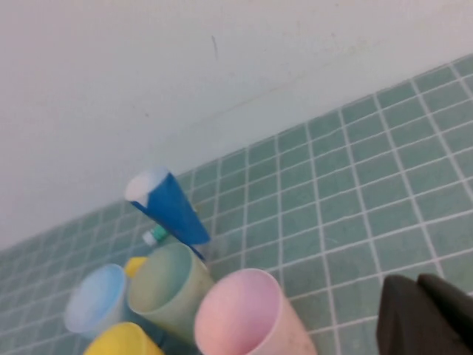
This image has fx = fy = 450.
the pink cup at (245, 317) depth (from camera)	391 mm
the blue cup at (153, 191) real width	44 mm
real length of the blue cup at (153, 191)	113 mm
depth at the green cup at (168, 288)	464 mm
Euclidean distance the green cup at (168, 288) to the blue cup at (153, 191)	102 mm
